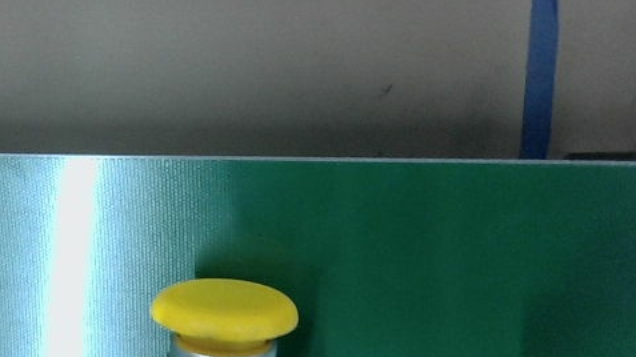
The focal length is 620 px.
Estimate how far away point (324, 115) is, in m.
0.242
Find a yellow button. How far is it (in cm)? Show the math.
Location: (219, 316)
Edge pixels: (152, 317), (298, 317)
Size in the image = 298 − 152 = 146 px
Real size ≈ 4.0 cm
Depth = focal length × real size ÷ size in the image = 620 × 4.0 ÷ 146 = 17.0 cm
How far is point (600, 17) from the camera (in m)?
0.224
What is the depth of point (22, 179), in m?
0.190
